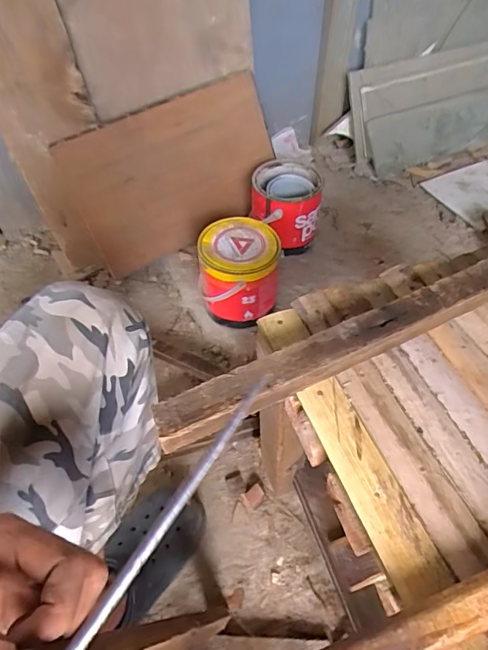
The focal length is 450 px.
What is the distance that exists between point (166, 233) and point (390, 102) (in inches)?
28.13

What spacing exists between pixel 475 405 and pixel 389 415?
0.236 feet

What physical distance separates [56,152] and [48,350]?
1.983ft

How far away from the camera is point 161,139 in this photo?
3.068 ft

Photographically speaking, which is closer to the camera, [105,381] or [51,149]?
[105,381]

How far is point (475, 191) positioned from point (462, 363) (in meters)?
0.989

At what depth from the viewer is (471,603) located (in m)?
0.263

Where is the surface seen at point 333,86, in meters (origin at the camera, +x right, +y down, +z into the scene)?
(0.248, -0.660, 1.251)

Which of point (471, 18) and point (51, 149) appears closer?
point (51, 149)

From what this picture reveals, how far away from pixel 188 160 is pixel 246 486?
0.697 metres

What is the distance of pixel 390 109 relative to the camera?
1213mm

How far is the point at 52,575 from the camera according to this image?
0.210 m

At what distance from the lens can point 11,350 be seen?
1.161 feet

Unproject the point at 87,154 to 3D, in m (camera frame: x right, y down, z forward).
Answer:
(-0.296, -0.323, 0.857)

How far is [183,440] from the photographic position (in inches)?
13.32

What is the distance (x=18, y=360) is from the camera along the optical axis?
350 millimetres

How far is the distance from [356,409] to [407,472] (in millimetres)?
60

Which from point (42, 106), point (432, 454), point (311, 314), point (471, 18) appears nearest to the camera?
point (432, 454)

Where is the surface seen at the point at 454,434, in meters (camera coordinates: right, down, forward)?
(0.161, 0.084, 0.347)

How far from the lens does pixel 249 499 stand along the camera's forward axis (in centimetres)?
73.1

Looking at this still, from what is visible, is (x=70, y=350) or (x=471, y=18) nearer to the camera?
(x=70, y=350)

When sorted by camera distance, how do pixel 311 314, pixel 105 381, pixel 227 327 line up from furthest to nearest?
1. pixel 227 327
2. pixel 311 314
3. pixel 105 381

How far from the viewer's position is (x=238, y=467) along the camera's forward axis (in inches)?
30.34
